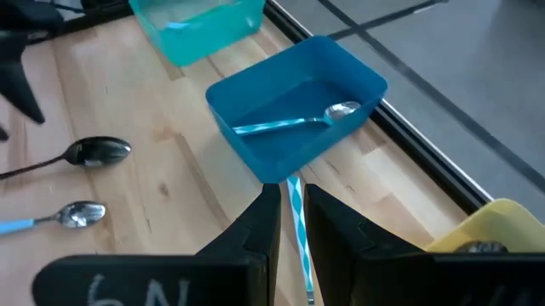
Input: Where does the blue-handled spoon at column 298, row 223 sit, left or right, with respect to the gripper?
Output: right
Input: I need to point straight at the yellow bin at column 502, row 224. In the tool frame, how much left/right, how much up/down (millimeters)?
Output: 197 millimeters to the right; 93 millimeters down
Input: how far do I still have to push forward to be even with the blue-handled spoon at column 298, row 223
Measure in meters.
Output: 0.14 meters
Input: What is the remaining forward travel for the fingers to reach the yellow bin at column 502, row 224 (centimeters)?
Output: 11 centimeters
